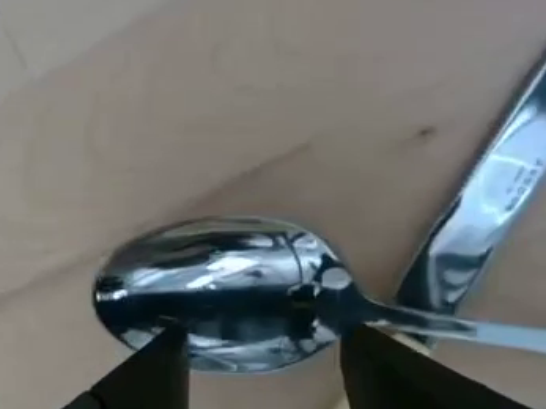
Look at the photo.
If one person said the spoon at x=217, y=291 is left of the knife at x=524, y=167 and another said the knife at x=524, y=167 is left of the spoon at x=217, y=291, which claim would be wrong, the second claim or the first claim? the second claim
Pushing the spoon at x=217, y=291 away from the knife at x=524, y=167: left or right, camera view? left
